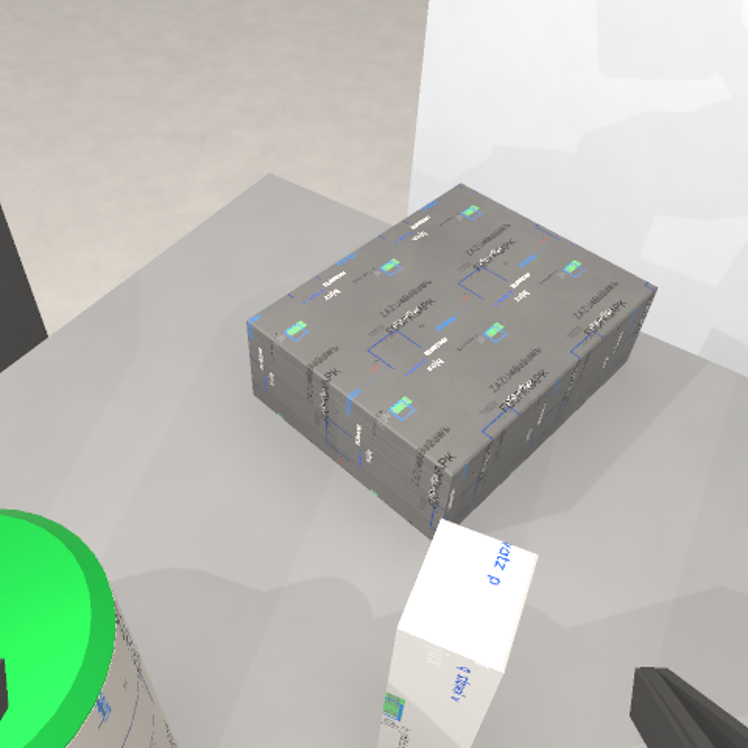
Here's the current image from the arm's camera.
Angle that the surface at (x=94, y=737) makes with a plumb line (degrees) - 0 deg
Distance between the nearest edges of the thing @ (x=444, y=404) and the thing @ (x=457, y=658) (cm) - 5 centimetres
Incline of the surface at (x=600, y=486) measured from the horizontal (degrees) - 0 deg
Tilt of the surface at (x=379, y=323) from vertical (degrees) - 90 deg
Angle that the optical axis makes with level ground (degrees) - 48 deg
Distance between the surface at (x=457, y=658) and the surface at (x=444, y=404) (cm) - 13 centimetres
